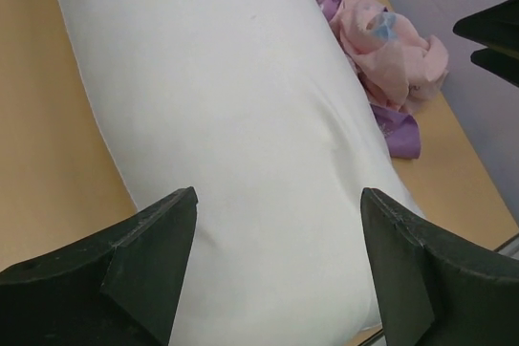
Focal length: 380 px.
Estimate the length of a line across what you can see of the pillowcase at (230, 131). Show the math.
Real size ≈ 23.5 cm
Edge pixels: (116, 163), (364, 95)
Apparent size = √((364 − 116)² + (163 − 95)²) = 257 px
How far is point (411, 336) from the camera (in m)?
0.092
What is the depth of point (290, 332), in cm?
26.0
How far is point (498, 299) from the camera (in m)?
0.053
